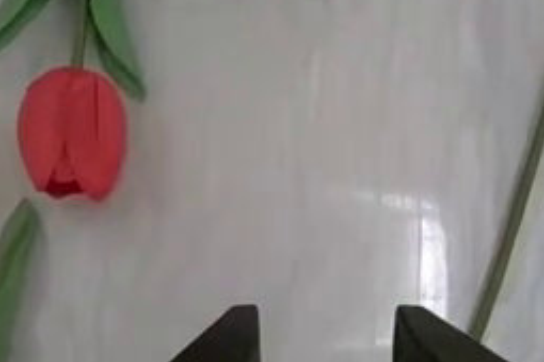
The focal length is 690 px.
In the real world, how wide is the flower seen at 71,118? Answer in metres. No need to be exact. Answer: 0.03 m, roughly.
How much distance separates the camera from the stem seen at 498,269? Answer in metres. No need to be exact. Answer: The depth is 0.25 m.
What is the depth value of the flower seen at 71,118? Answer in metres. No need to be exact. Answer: The camera is 0.23 m from the flower seen at 71,118.
